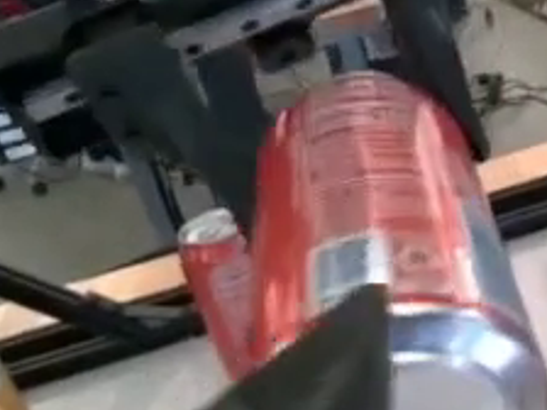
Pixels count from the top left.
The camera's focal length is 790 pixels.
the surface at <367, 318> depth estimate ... 9 cm.
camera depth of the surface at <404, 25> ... 26 cm.
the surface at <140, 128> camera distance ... 26 cm.
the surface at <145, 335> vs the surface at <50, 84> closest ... The surface at <50, 84>.
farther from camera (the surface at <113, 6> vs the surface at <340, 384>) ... The surface at <113, 6>.
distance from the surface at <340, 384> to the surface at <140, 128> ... 20 cm.
